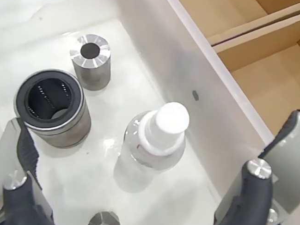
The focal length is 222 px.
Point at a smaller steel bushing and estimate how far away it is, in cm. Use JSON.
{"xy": [91, 63], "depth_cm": 20.5}
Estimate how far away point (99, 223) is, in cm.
16.2
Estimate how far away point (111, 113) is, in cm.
24.0
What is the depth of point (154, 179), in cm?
22.0
